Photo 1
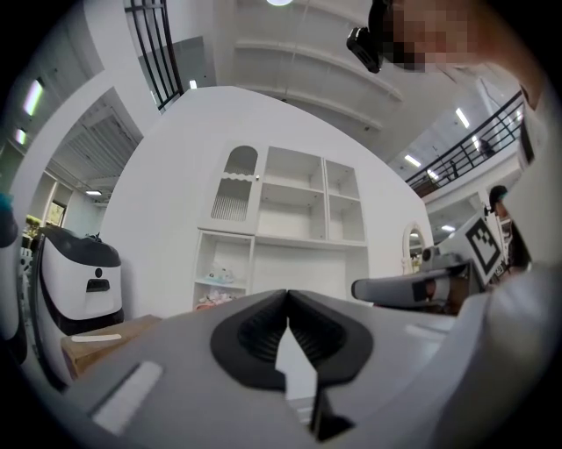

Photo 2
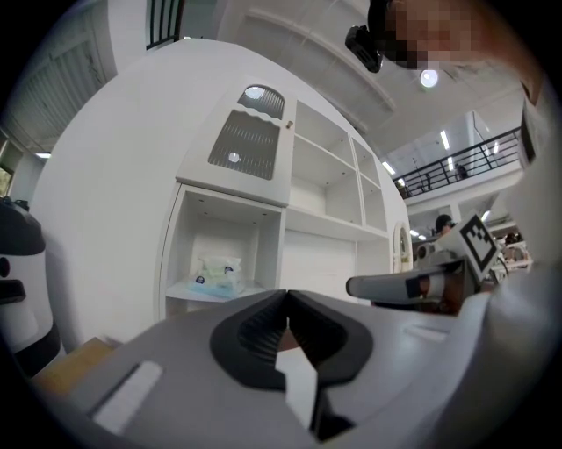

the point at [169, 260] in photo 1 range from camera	72.4 centimetres.
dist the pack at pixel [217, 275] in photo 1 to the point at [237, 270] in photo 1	23.5 centimetres.
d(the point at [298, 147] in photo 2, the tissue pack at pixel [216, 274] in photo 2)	56.6 centimetres.
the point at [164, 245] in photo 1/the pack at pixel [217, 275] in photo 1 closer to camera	The pack at pixel [217, 275] in photo 1.
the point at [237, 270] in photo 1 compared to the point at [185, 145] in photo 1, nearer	The point at [237, 270] in photo 1.
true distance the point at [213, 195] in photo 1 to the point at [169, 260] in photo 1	57.1 centimetres.
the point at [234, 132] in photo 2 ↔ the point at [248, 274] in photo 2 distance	51.7 centimetres.
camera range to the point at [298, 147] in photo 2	53.2 centimetres.
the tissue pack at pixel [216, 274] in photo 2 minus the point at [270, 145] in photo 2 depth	-10.9 centimetres.
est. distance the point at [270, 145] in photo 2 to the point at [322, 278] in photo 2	68.8 centimetres.
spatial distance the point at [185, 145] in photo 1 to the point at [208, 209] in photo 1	96.5 centimetres.
